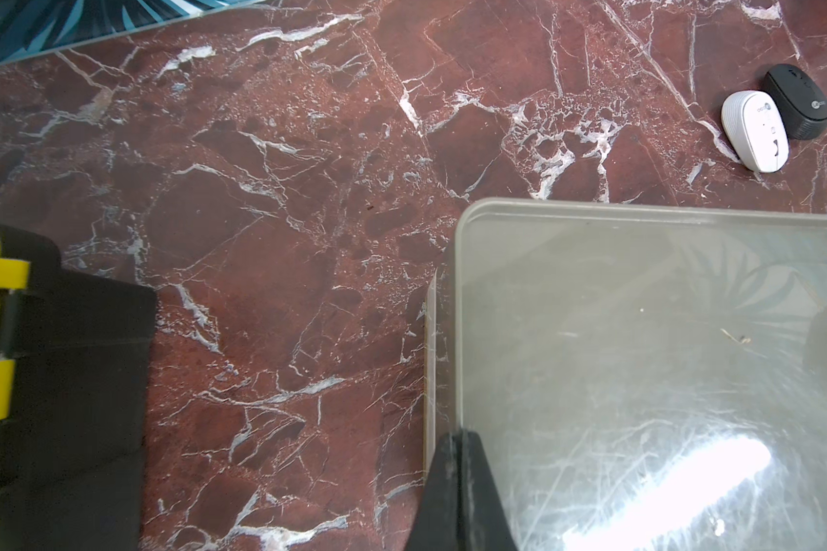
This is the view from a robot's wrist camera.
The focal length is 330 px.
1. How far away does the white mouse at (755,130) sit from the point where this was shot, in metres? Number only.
0.379
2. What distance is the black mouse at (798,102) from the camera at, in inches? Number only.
15.6
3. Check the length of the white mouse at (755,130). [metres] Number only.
0.096
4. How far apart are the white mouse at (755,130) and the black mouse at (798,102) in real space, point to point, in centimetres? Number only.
8.0
